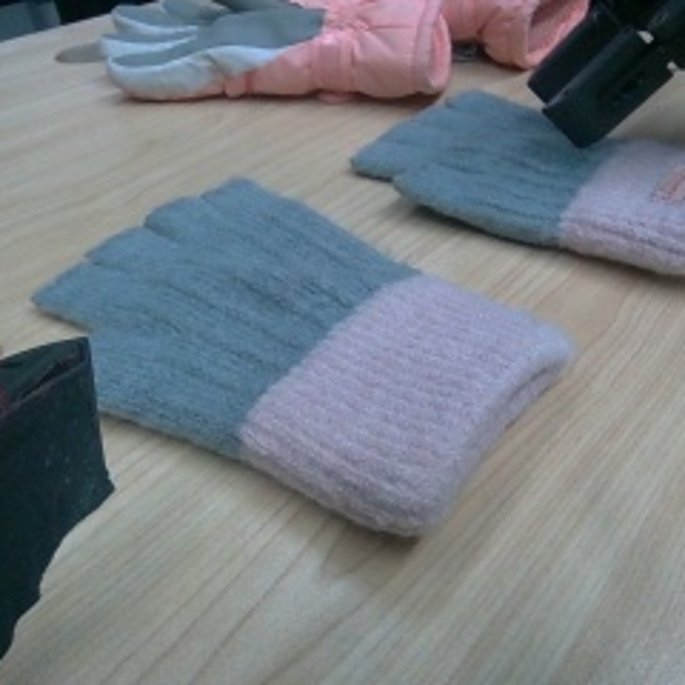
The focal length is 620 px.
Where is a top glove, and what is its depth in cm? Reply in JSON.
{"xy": [192, 49], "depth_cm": 33.5}
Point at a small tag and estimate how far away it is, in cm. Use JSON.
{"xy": [675, 189], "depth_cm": 22.3}
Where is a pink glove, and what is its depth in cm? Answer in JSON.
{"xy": [520, 35], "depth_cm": 34.8}
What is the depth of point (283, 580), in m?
0.134
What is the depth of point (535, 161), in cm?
25.0
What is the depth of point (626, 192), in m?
0.226
